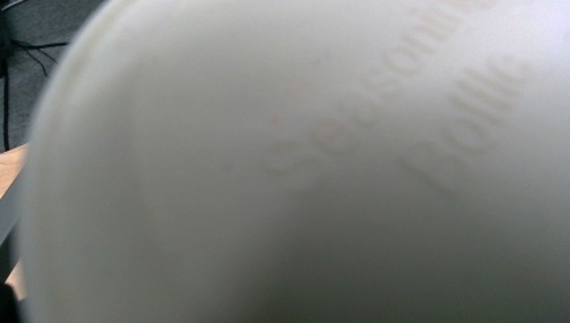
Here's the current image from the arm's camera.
(1) I'd like the distance from the camera to point (43,59).
Solution: 5.1 ft.
(2) From this vantage point, how far off is point (8,97)?
Solution: 4.7 ft.
(3) Based on this photo, what's the distance between point (38,57) and point (15,62)?
Solution: 0.4 ft.
(4) what is distance of point (15,62) to the camera
Solution: 5.0 ft.
(5) How far off is point (38,57) from whoever took this picture?
Solution: 5.1 ft.
